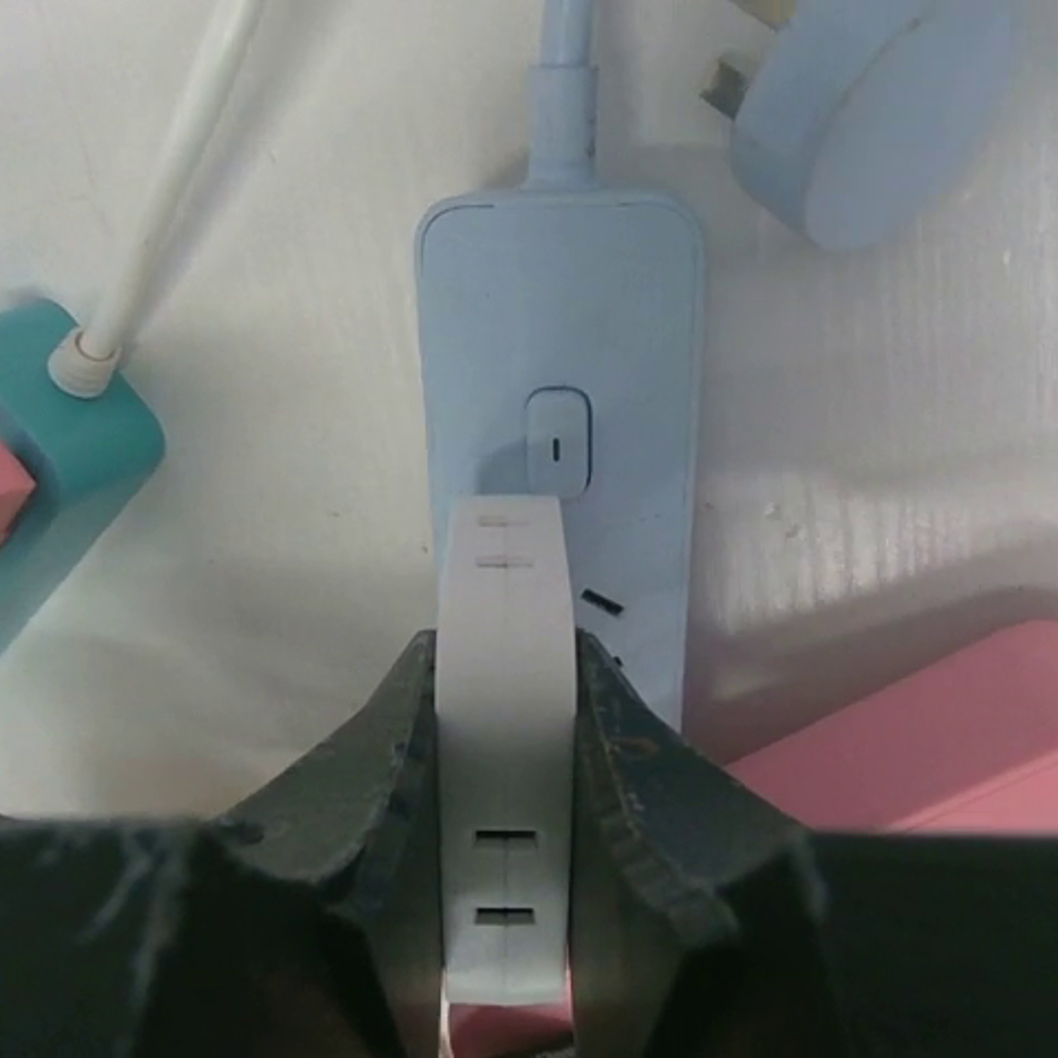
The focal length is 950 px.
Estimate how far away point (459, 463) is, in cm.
15.7
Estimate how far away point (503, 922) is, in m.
0.121
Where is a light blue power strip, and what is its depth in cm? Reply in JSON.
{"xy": [563, 309], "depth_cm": 14.5}
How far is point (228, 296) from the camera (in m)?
0.207
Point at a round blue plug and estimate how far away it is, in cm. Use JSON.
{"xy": [871, 100], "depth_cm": 11.9}
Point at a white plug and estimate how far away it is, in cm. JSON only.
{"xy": [508, 640], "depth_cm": 11.8}
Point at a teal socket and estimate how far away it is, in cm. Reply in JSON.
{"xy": [71, 497], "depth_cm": 21.2}
